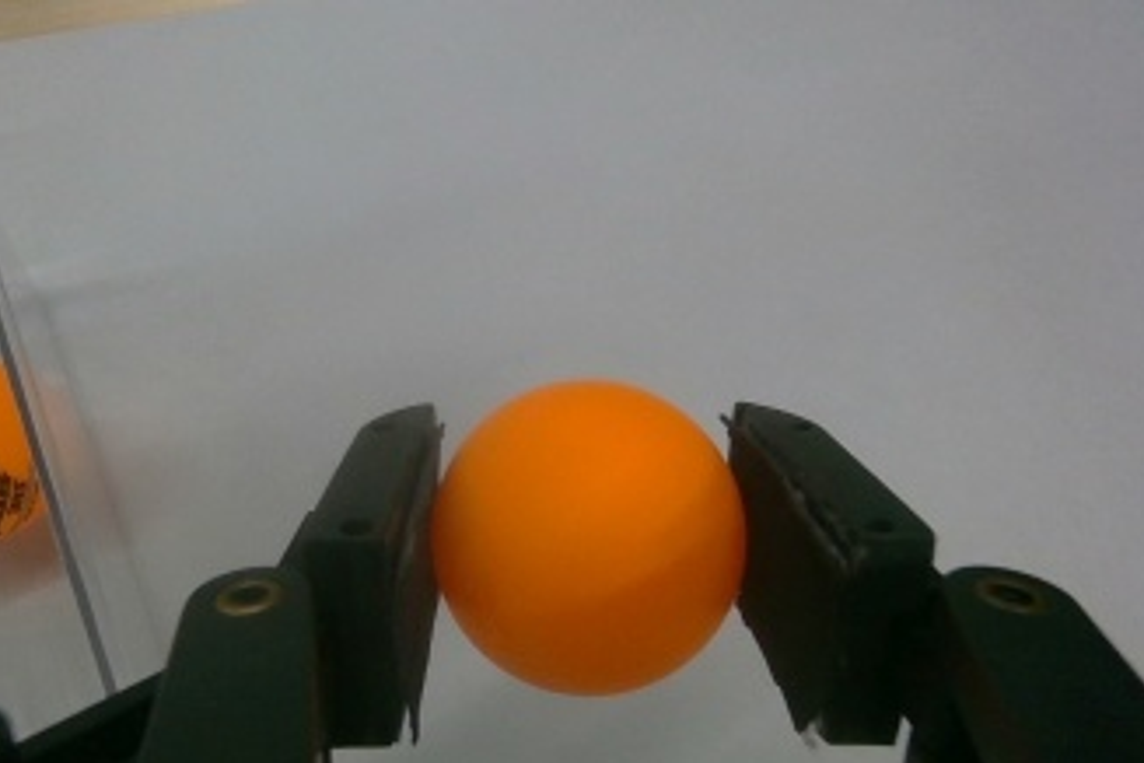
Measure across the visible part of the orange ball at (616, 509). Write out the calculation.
Real size ≈ 3.6 cm
Edge pixels: (479, 647), (699, 427)
Apparent size = √((699 − 479)² + (647 − 427)²) = 311 px
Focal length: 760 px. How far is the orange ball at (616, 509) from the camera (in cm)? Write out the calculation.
Depth = focal length × real size / apparent size = 760 × 3.6 / 311 = 8.8 cm
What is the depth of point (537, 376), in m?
0.228
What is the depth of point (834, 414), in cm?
24.0
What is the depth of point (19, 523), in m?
0.160
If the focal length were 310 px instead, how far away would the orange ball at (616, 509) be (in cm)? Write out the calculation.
Depth = focal length × real size / apparent size = 310 × 3.6 / 311 = 3.6 cm
